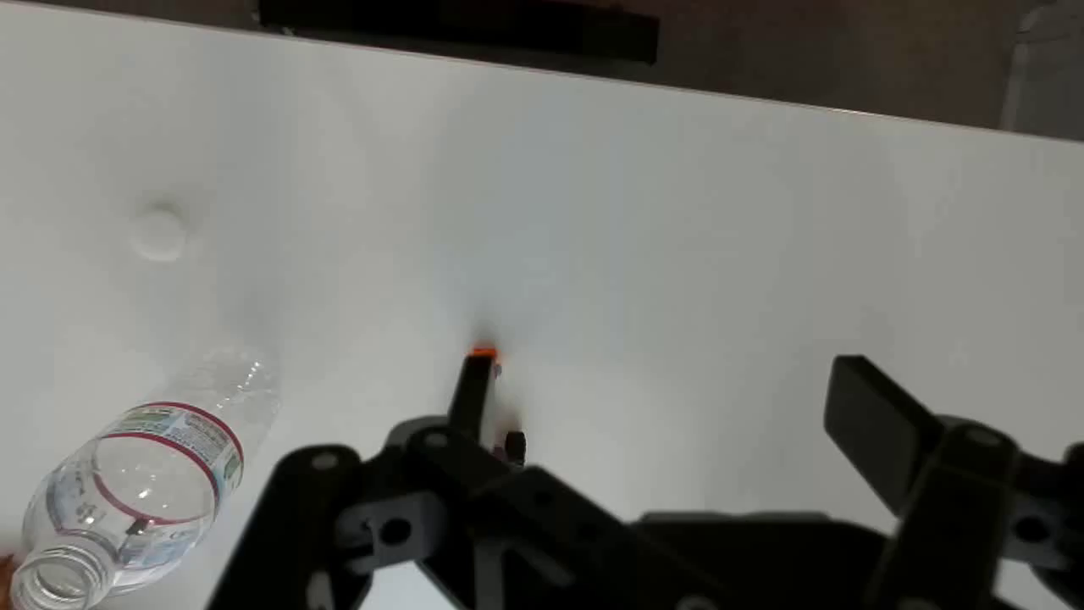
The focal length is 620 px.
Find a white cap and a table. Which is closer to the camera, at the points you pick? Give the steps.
White cap: at (159, 235), depth ~ 37.0 cm
Table: at (644, 246), depth ~ 41.8 cm
Comparison: 37.0 < 41.8
Closer to the camera: white cap
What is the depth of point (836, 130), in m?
0.42
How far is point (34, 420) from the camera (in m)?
0.38
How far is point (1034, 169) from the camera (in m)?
0.45
